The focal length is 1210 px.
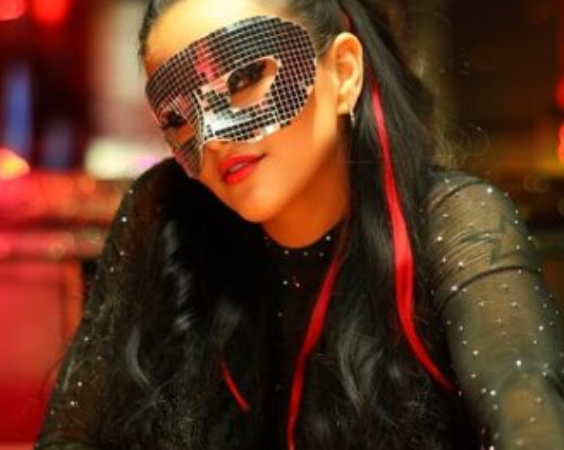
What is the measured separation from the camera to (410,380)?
1772mm

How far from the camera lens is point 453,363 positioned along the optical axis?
5.49 ft

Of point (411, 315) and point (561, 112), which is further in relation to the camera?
point (561, 112)

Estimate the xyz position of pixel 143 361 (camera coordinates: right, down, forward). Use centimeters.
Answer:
(-22, 22, 192)

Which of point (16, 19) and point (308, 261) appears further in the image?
point (16, 19)

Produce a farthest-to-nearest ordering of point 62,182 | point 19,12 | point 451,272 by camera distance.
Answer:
point 19,12 → point 62,182 → point 451,272

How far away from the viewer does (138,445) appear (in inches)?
74.2

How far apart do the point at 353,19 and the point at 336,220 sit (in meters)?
0.31

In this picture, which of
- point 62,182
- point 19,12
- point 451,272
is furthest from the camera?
point 19,12

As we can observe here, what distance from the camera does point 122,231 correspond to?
2.09 metres

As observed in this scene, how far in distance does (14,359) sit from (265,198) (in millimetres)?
2467

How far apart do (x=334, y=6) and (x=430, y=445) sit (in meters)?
0.68

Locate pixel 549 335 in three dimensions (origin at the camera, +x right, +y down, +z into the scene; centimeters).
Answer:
(36, 15, 162)

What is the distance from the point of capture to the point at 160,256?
6.51 ft

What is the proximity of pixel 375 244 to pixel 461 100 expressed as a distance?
28.3ft

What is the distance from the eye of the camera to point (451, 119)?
2112 mm

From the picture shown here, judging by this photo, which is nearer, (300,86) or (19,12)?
(300,86)

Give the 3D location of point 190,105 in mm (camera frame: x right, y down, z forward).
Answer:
(-130, -169, 1732)

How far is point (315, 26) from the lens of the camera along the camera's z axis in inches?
70.6

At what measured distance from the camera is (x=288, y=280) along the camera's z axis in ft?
6.35

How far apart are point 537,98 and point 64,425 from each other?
28.8 feet

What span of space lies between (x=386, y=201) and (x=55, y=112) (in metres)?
8.50

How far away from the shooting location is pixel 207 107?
172cm
